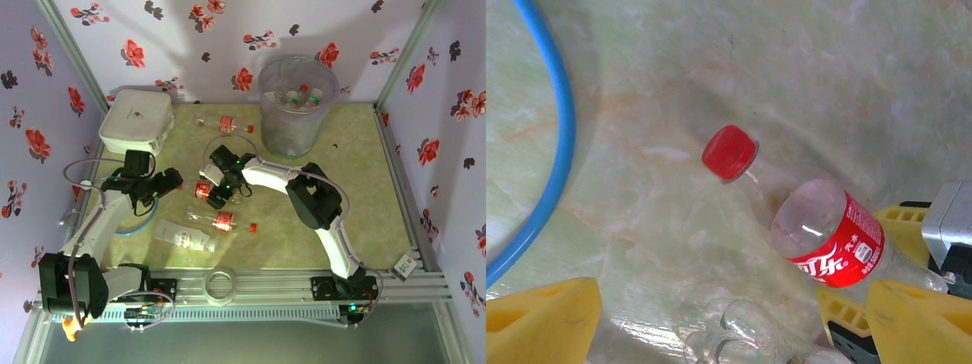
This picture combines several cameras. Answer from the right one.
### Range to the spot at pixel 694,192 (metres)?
Approx. 0.201m

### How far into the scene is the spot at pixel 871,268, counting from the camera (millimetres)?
Approx. 190mm

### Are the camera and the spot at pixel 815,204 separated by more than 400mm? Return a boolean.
False

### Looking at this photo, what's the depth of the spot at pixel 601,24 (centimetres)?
Approx. 17.1cm

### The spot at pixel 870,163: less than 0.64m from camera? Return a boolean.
True

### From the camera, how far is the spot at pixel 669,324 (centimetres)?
Approx. 20.1cm

